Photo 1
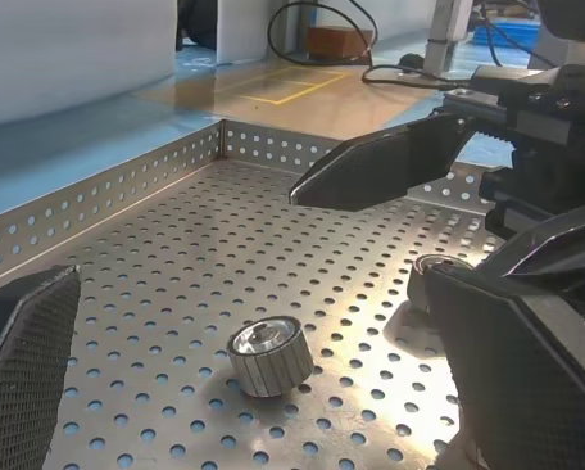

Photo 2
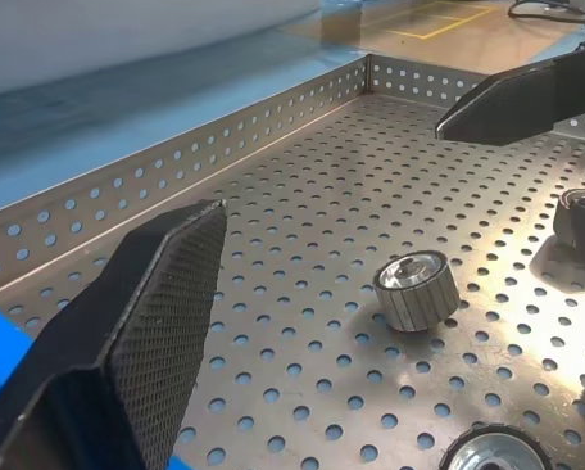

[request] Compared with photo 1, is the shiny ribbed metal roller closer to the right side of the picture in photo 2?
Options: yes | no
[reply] yes
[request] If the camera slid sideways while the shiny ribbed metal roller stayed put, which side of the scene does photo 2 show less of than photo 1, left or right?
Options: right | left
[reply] right
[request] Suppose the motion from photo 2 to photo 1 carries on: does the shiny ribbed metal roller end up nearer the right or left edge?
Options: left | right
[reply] left
